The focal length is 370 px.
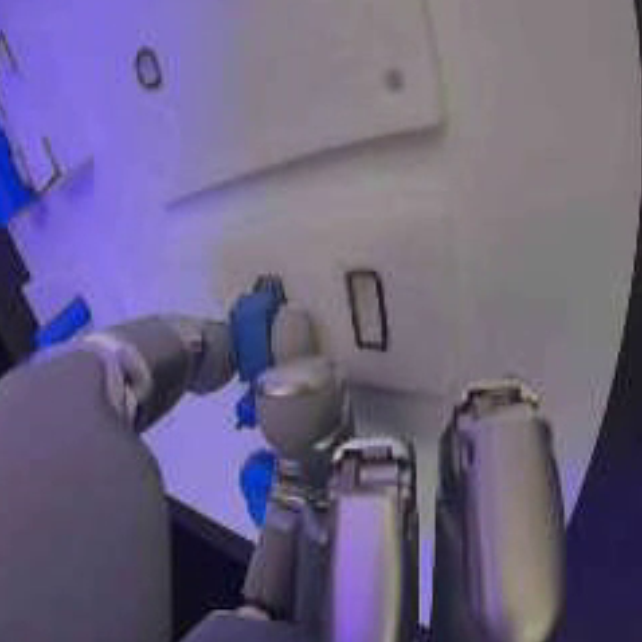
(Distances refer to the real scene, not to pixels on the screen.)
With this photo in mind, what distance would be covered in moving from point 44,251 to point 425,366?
0.852 feet

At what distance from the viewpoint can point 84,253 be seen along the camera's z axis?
19.2 cm

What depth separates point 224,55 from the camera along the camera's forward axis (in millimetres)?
102

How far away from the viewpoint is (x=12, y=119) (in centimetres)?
14.6

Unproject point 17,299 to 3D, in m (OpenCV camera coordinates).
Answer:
(-0.320, -0.034, 0.302)

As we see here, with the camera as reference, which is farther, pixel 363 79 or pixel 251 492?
pixel 251 492

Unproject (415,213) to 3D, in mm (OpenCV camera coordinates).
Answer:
(28, -25, 106)

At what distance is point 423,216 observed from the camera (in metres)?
0.10

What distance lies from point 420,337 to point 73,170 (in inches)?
6.54

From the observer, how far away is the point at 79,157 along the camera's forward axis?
148mm

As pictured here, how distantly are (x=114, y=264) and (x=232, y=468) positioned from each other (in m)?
0.13

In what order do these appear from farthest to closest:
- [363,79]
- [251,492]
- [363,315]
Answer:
1. [251,492]
2. [363,315]
3. [363,79]

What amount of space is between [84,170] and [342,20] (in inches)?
5.78

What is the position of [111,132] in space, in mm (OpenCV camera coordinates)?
(-88, -71, 138)

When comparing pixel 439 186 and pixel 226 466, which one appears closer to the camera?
pixel 439 186

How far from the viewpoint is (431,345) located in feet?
0.39

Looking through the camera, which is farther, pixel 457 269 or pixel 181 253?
pixel 181 253

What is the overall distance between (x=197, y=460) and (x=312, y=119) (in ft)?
0.71

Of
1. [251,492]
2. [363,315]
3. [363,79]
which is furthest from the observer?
[251,492]

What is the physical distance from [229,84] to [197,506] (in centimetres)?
28.8

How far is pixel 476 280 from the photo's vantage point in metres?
0.11

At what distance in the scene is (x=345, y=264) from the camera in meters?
0.12

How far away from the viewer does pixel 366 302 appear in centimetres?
12.2
